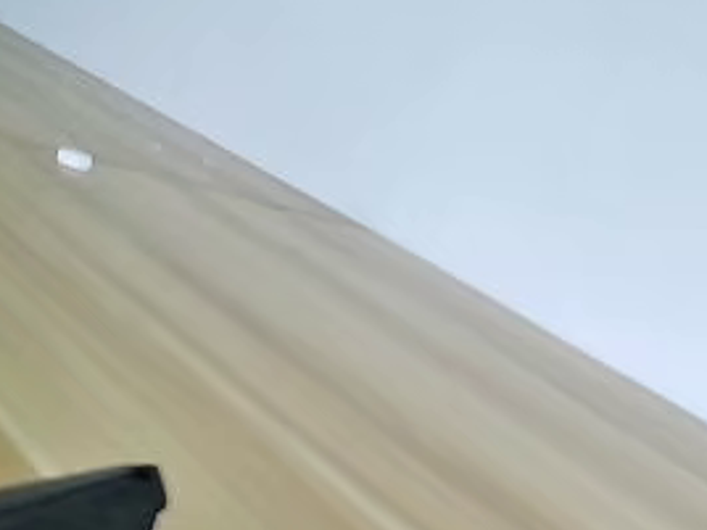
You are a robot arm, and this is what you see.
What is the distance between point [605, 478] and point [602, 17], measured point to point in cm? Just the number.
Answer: 39.9
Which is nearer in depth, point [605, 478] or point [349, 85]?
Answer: point [605, 478]
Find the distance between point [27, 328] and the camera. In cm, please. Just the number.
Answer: 44.2
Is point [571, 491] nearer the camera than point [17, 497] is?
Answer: nope
